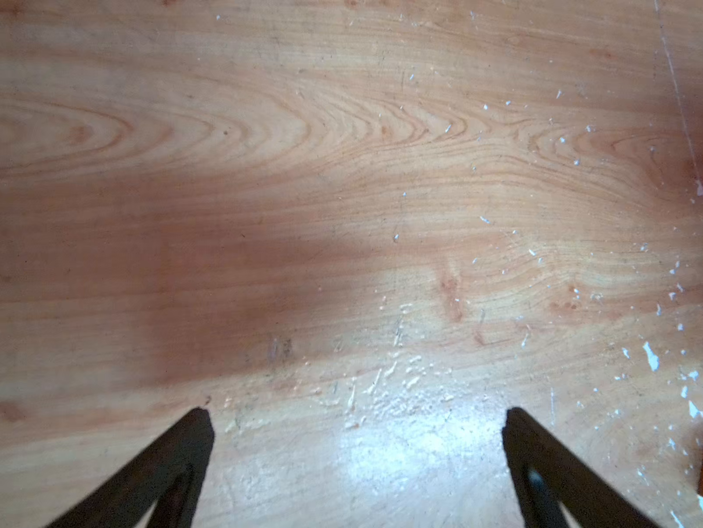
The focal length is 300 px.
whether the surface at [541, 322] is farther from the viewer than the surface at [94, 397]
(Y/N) Y
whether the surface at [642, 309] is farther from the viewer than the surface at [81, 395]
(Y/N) Y
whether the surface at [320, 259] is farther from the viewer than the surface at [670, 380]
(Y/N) N
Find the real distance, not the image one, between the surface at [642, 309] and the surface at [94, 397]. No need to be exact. 33 centimeters
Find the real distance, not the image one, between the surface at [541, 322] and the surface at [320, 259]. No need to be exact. 14 centimeters
